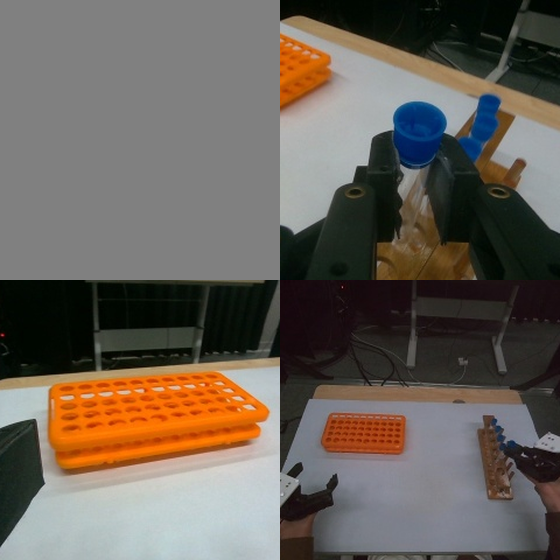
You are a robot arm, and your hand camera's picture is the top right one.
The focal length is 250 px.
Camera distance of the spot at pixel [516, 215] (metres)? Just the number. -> 0.064
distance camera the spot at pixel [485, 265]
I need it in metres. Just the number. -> 0.069
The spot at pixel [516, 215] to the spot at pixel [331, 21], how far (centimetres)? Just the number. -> 174.9
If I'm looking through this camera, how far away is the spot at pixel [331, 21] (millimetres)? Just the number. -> 1528
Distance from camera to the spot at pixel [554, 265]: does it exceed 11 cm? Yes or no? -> no
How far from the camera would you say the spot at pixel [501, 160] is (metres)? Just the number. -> 0.333
